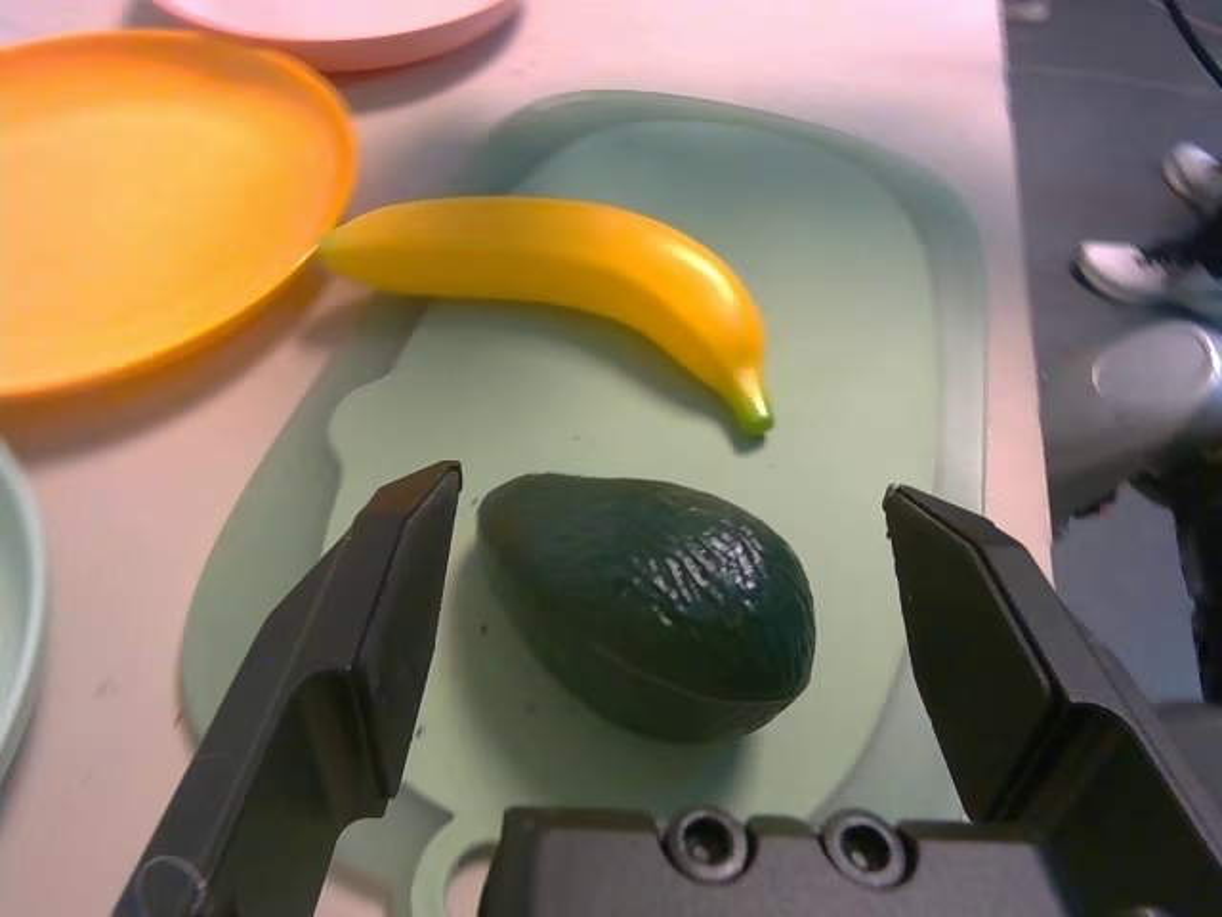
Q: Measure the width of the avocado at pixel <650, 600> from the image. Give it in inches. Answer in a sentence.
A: The avocado at pixel <650, 600> is approximately 2.9 in in width.
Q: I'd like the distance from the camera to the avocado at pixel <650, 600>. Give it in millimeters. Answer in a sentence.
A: The avocado at pixel <650, 600> appears at a camera distance of 163 mm.
